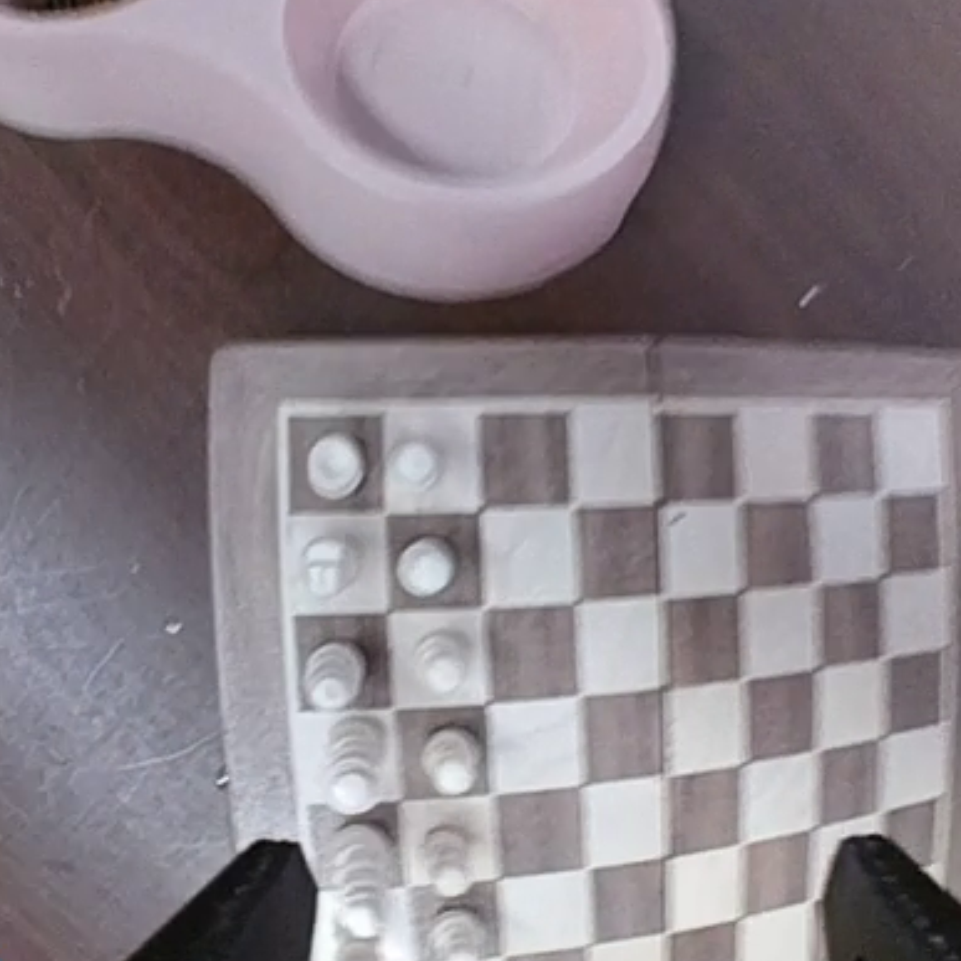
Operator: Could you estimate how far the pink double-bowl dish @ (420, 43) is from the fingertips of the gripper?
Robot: 0.287 metres
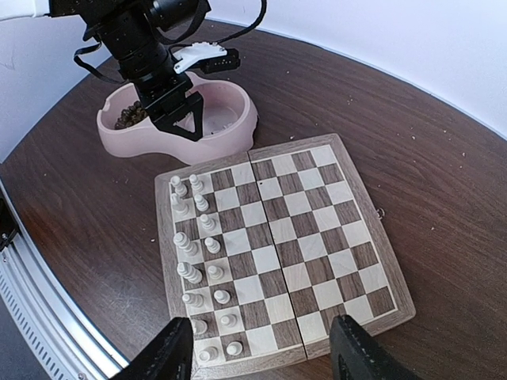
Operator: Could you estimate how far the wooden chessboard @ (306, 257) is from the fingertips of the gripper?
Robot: 0.227 metres
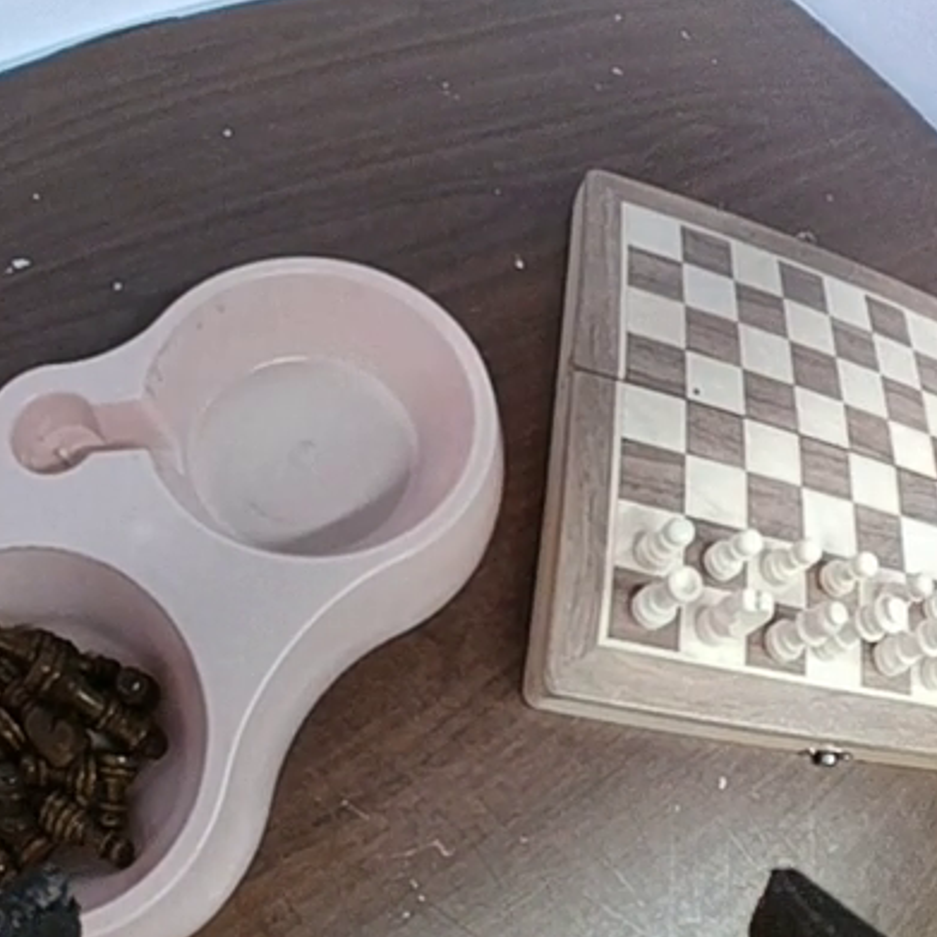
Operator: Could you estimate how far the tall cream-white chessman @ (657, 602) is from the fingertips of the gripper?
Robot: 0.219 metres
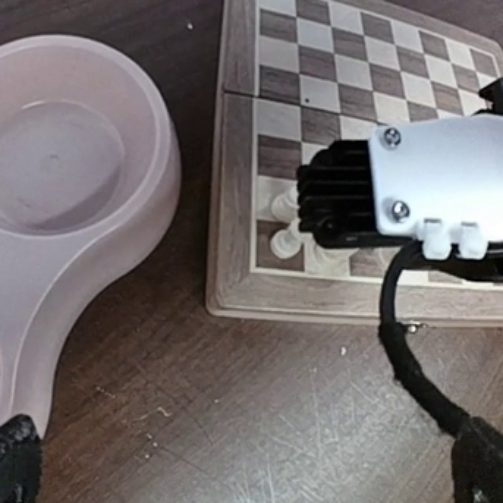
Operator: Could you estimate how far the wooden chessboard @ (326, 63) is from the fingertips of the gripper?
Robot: 0.318 metres
